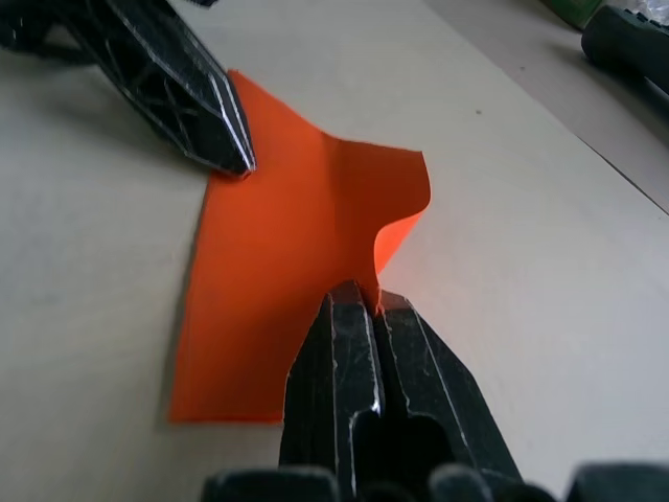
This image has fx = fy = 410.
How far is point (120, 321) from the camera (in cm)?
9.0
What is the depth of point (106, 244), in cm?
10.0
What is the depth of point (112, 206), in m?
0.107
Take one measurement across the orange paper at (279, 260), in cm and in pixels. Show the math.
Actual span ≈ 5.1 cm
Opposite edges: (197, 244), (377, 281)
Span in pixels = √((377 - 197)² + (281 - 244)²) = 184 px
